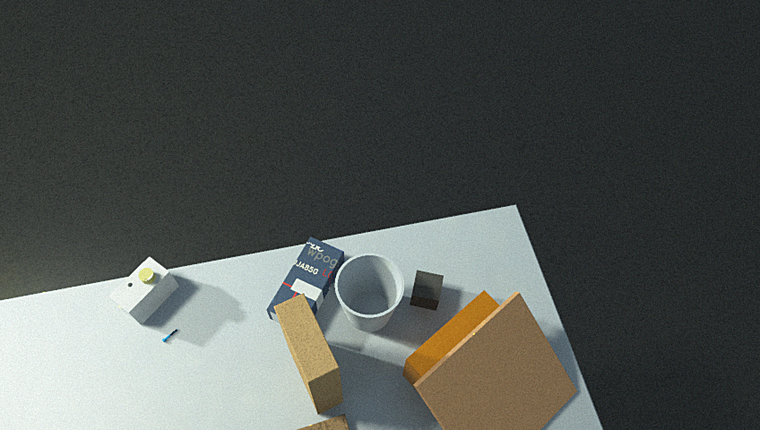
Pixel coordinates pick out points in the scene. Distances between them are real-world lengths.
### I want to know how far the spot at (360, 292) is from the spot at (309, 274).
Approximately 0.071 m

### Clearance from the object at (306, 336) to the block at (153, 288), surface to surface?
Approximately 0.169 m

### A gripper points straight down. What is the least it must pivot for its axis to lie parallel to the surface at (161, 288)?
Approximately 0°

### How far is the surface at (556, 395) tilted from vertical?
Approximately 54°

